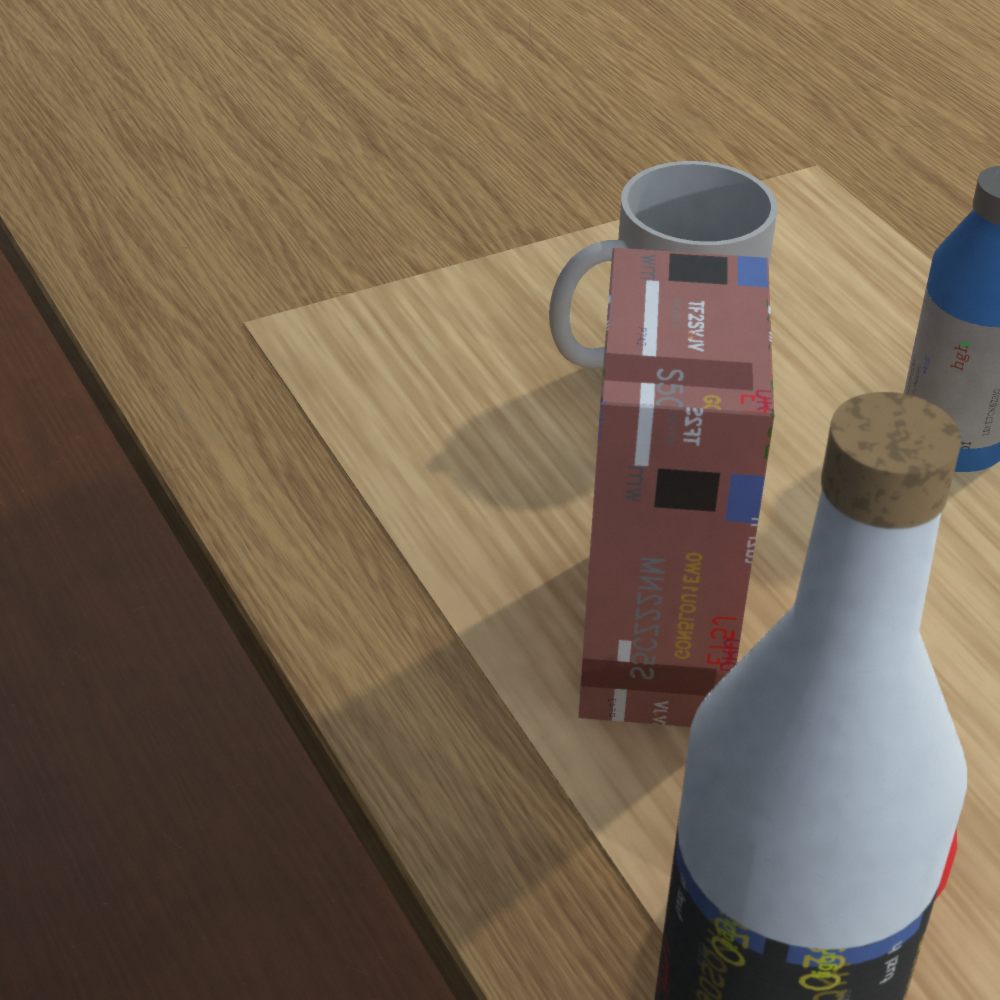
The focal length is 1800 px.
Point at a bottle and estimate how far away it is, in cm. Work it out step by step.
Location: (828, 748)
Edge pixels: (714, 687), (951, 720)
Size in pixels = sqrt((951 - 714)^2 + (720 - 687)^2) = 239 px
Actual size: about 6.3 cm
Distance = focal length * actual size / size in pixels = 1800 * 6.3 / 239 = 47.4 cm
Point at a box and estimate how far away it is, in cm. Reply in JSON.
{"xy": [675, 480], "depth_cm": 65.8}
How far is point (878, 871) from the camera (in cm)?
46.8
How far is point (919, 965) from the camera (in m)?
0.662
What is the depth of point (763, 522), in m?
0.842
